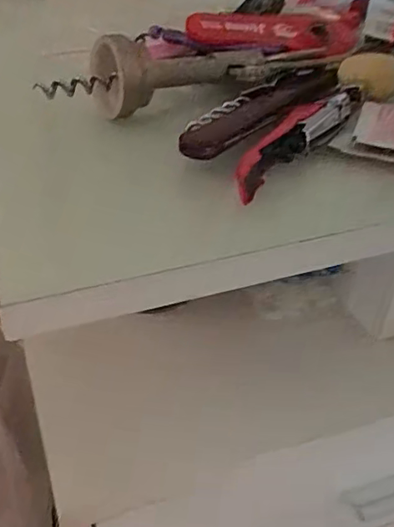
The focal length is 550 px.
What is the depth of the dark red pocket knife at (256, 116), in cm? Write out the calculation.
Edge pixels: (181, 154), (334, 70)
True size across the view ~ 8.2 cm
Size in the image = sqrt((334 - 181)**2 + (154 - 70)**2) = 175 px
Distance = focal length * true size / size in the image = 550 * 8.2 / 175 = 25.8 cm
